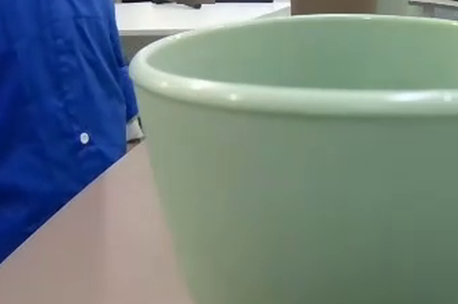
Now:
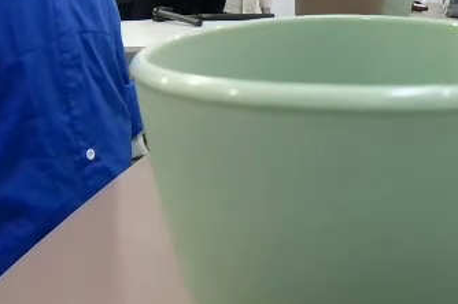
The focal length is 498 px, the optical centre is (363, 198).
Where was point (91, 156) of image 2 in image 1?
[85, 140]
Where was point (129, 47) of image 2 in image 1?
[124, 30]
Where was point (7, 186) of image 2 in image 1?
[1, 174]
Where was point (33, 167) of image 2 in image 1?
[27, 154]
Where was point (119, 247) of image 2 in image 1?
[110, 237]
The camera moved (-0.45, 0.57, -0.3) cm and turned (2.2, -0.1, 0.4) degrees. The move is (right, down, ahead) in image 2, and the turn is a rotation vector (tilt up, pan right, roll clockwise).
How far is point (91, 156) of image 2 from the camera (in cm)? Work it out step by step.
Match in image 1: (85, 140)
Lens distortion: too large to triangulate
Estimated depth ≈ 53.1 cm
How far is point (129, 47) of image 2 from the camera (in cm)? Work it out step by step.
Match in image 1: (124, 30)
Lens distortion: too large to triangulate
Estimated depth ≈ 111.4 cm
